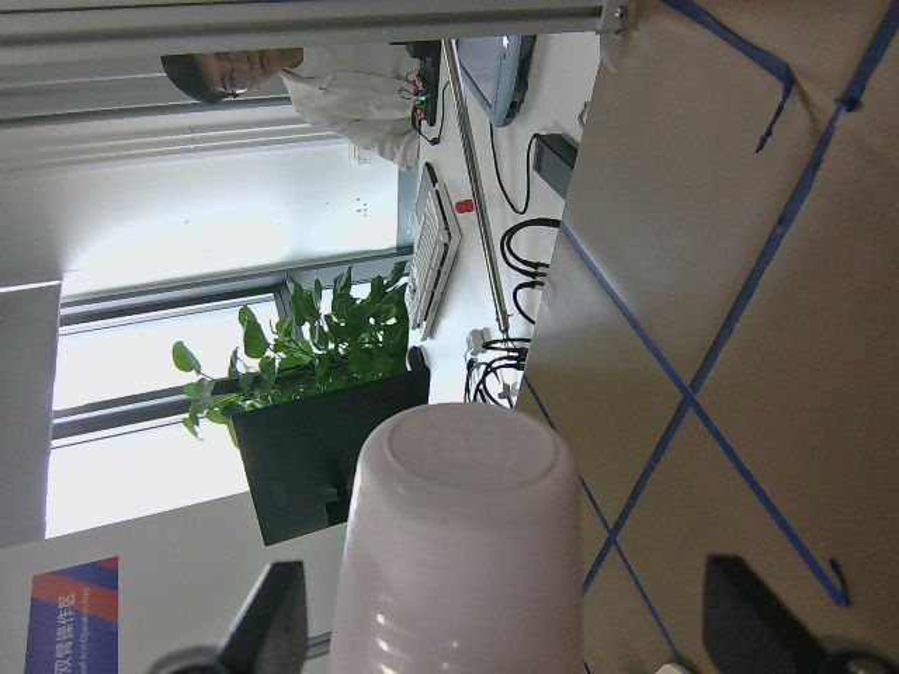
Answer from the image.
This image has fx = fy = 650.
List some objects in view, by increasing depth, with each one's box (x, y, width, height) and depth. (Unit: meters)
- black power adapter: [532, 133, 45, 66]; 0.757 m
- black monitor: [232, 347, 198, 198]; 1.102 m
- white keyboard: [406, 163, 55, 175]; 1.272 m
- blue and red sign: [25, 557, 93, 117]; 2.340 m

